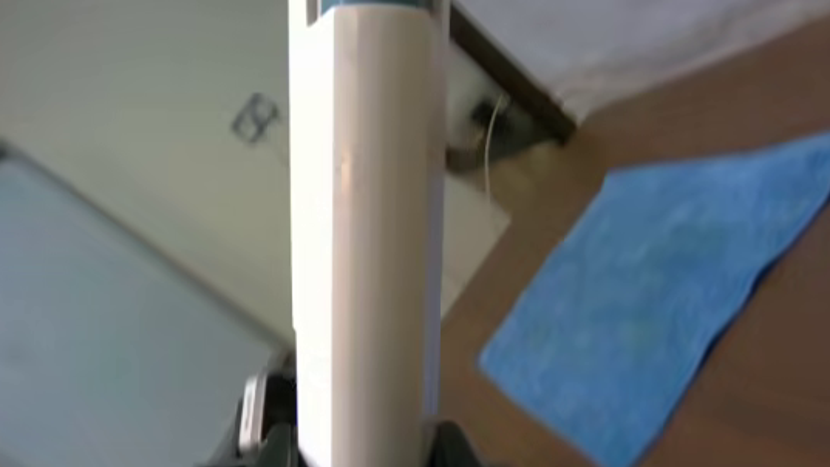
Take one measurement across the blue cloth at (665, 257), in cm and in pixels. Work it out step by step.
Physical span ~ 31.2 cm
Endpoints: (546, 424), (740, 154)
Apparent span = sqrt((740 - 546)**2 + (424 - 154)**2) = 332 px
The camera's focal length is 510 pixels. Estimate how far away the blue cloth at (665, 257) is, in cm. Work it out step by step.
Distance = focal length * physical span / apparent span = 510 * 31.2 / 332 = 47.9 cm
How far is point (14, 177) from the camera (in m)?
1.451
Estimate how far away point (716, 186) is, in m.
0.472
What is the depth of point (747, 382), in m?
0.331
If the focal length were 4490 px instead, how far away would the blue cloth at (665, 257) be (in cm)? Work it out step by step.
Distance = focal length * physical span / apparent span = 4490 * 31.2 / 332 = 422.0 cm
